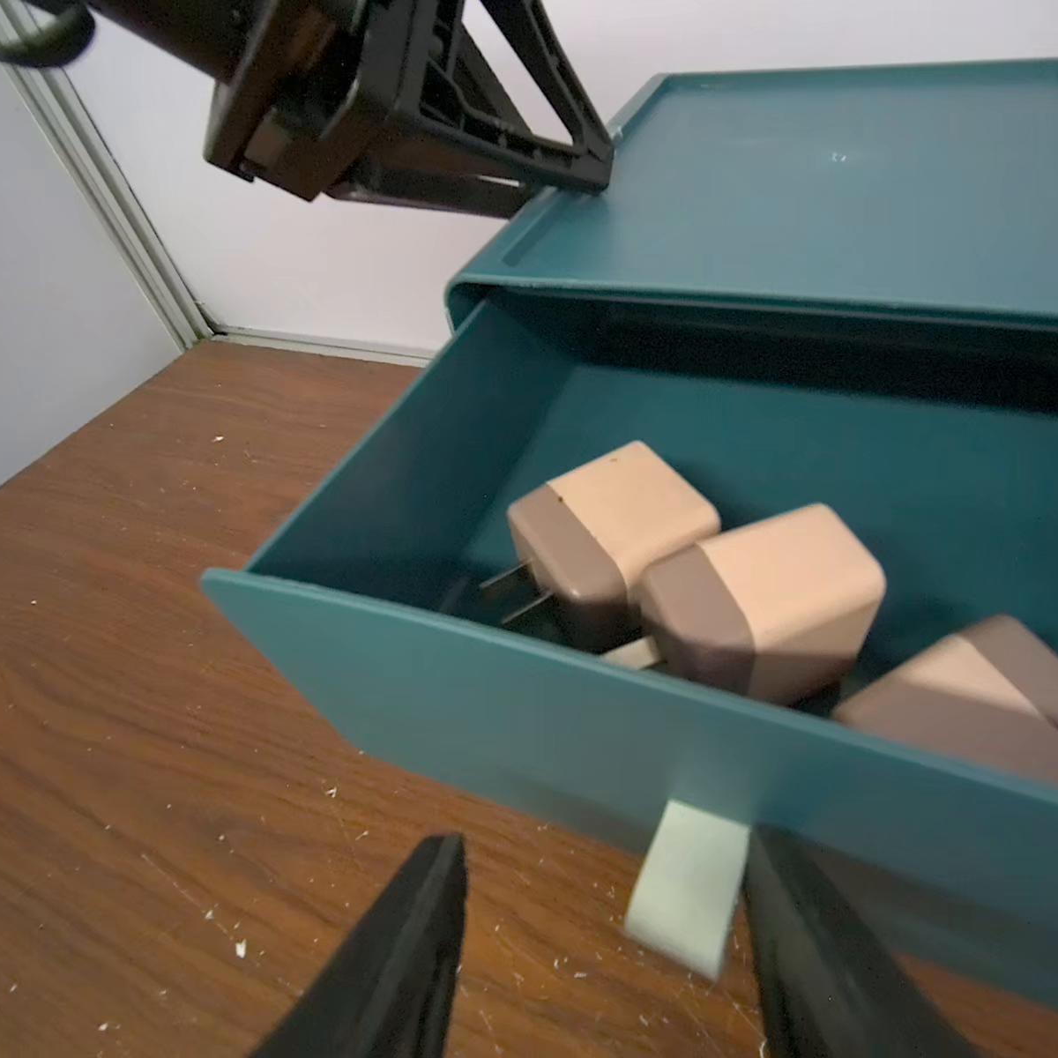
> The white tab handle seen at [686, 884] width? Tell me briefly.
The width across the white tab handle seen at [686, 884] works out to 16 mm.
